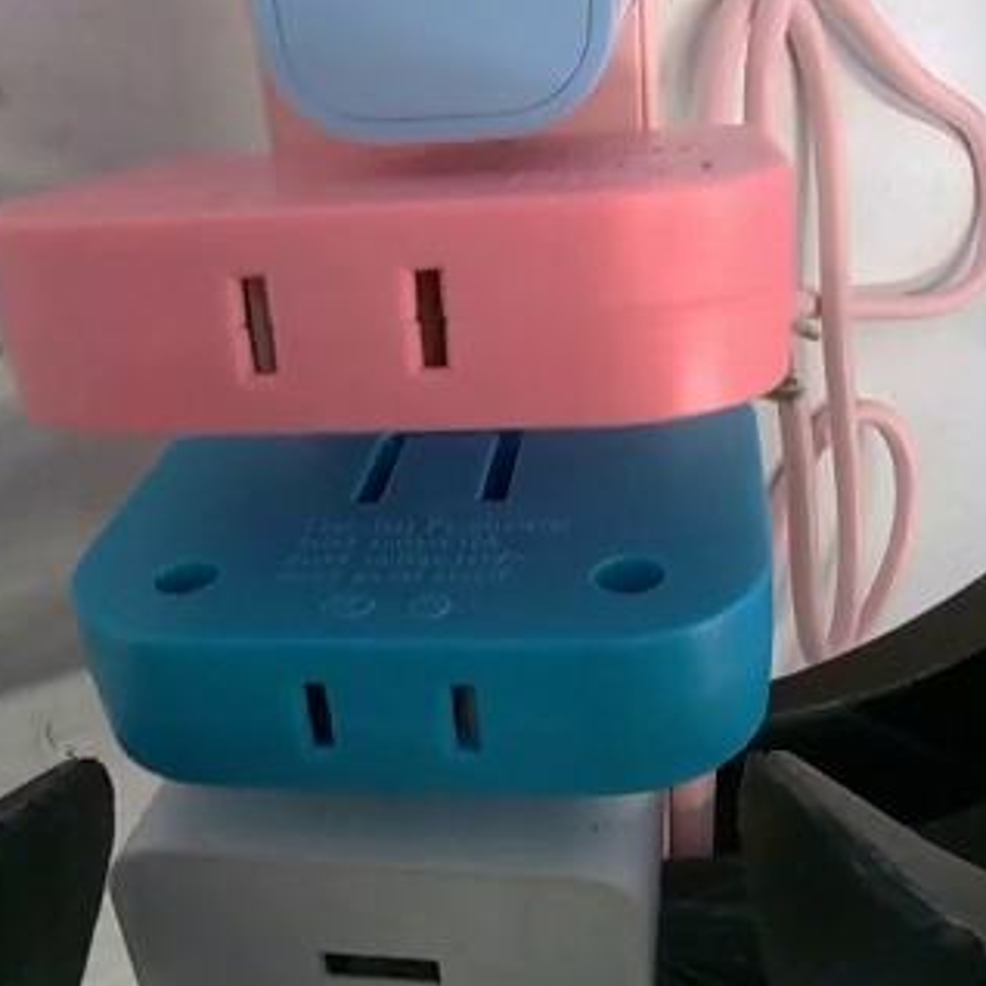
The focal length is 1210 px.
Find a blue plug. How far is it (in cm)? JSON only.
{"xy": [525, 612], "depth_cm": 10.2}
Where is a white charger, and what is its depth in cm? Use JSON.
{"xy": [417, 937], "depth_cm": 11.6}
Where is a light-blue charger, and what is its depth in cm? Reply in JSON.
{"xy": [457, 13], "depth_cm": 9.6}
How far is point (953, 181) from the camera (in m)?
0.367
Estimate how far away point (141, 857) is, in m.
0.116
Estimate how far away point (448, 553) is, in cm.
11.0
